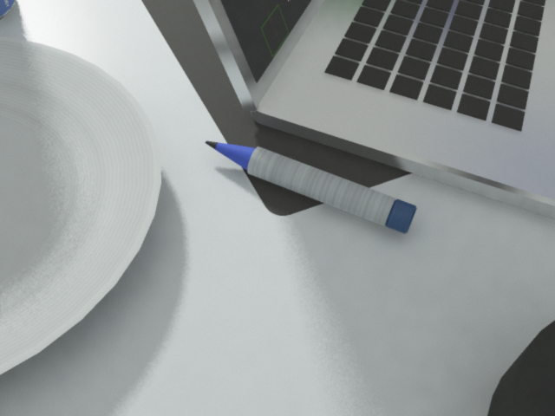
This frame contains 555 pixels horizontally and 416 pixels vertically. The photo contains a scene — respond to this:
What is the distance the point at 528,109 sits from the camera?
0.337 m

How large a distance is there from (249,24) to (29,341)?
185mm

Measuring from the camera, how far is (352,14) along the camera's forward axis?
38.3 cm

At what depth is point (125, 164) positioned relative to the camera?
0.940 feet

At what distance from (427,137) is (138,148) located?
0.147m

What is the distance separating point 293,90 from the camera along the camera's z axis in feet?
1.090

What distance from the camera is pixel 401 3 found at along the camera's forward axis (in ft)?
1.292

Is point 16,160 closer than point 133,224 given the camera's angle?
No

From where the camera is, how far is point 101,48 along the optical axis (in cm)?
36.3

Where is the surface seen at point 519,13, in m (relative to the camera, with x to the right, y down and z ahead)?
(0.157, -0.127, 0.396)

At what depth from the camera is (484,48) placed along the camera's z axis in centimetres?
36.8

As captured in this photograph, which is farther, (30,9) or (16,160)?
(30,9)

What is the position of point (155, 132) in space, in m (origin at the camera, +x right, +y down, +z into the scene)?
(-0.064, -0.040, 0.322)

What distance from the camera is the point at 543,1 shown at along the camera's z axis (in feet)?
1.338

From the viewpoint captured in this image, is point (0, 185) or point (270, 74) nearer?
point (0, 185)

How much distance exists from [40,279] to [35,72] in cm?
13.0

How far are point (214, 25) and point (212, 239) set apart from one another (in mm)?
103

